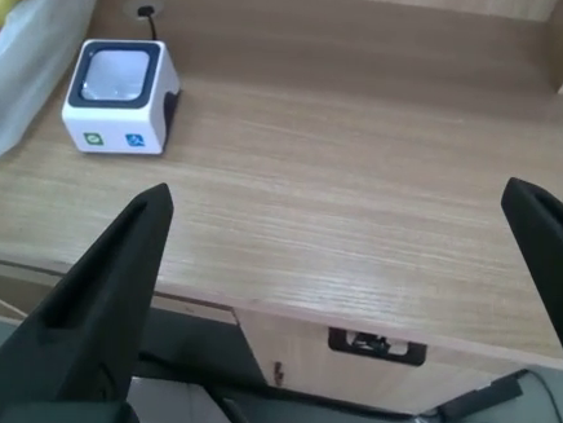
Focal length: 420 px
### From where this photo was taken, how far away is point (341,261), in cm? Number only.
40.4

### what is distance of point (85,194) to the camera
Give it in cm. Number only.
43.9

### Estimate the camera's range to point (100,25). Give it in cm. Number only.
58.3

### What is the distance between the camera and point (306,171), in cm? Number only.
45.5

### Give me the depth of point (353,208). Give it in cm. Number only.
43.2

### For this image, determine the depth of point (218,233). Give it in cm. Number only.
41.7

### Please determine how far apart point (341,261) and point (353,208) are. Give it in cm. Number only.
6.1

